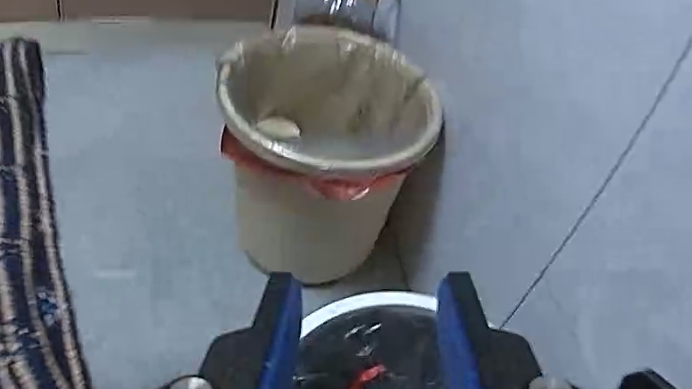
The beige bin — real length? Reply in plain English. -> Based on the photo, the length of the beige bin is estimated at 34.4 cm.
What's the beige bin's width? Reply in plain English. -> The breadth of the beige bin is about 23.2 cm.
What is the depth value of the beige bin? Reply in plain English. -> From where the picture was taken, the beige bin is about 81.3 cm away.
